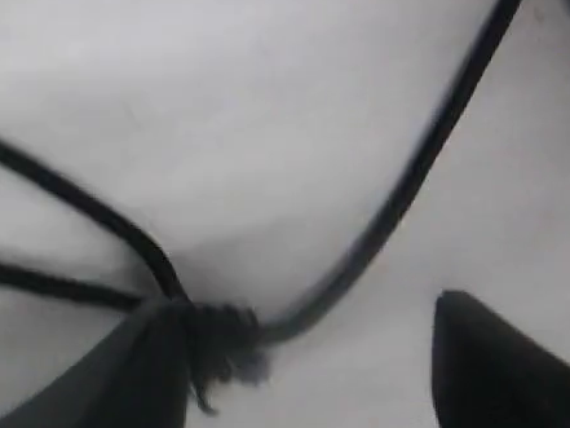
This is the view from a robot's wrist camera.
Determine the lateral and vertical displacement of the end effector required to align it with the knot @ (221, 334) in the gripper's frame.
0.031 meters left, 0.050 meters down
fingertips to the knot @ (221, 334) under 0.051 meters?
no
